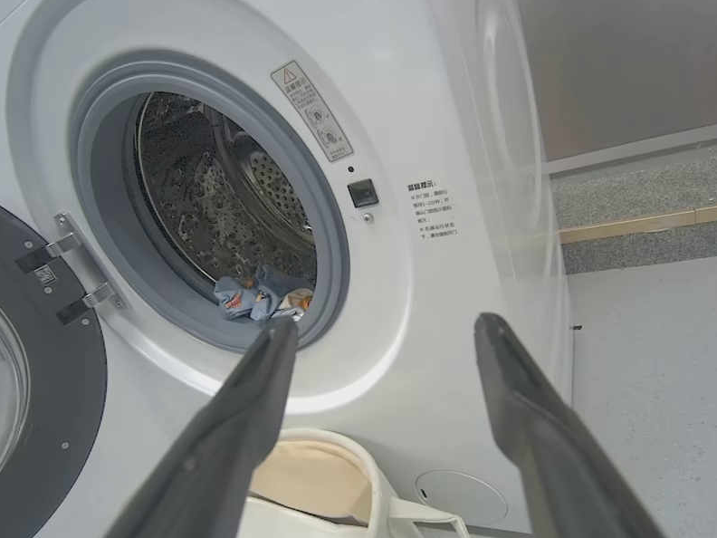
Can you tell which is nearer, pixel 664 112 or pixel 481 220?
pixel 481 220

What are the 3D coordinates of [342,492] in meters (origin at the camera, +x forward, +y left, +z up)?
(0.543, 0.019, -0.271)

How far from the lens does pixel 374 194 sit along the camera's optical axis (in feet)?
1.23

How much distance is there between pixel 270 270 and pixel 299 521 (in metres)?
0.34

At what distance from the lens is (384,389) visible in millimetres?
467

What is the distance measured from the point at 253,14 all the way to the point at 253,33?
1.5cm

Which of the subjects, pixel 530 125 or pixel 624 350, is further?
pixel 624 350

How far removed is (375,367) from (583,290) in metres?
0.65

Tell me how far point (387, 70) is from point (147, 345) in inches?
20.37

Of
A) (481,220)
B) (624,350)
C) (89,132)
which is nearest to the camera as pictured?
(481,220)

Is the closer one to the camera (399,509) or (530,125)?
(399,509)

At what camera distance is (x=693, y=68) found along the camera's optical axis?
97.4 cm

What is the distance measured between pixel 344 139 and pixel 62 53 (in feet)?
0.97

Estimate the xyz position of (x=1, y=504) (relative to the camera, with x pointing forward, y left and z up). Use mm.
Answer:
(505, 397, -262)

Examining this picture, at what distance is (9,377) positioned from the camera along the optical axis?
513 mm

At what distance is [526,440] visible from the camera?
71mm

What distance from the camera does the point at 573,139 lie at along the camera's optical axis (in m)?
1.14

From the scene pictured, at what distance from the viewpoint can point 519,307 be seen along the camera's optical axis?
39.9 cm

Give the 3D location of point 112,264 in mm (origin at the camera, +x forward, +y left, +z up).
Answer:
(578, 310, 5)

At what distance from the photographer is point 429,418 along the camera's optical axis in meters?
0.46

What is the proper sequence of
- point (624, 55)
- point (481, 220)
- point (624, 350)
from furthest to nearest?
1. point (624, 55)
2. point (624, 350)
3. point (481, 220)

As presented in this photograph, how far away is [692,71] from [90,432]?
137.6cm

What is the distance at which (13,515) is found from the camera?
1.689 feet
